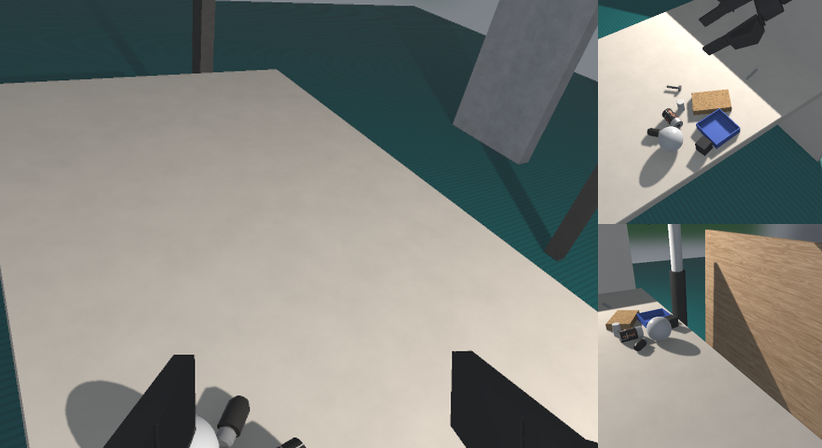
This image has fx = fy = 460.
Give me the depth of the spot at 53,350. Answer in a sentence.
The distance between the lens and the spot at 53,350 is 18.6 inches.
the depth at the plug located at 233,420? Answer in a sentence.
Seen from the camera, the plug located at 233,420 lies at a depth of 16.5 inches.
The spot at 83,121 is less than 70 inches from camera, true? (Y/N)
Y
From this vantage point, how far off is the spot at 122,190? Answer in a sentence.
The z-distance from the camera to the spot at 122,190 is 27.8 inches.
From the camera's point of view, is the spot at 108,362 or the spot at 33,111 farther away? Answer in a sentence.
Seen from the camera, of the spot at 33,111 and the spot at 108,362 the further one is the spot at 33,111.
